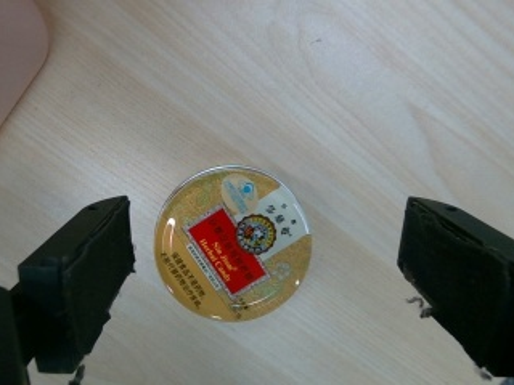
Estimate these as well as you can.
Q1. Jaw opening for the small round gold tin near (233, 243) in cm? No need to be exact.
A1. 7

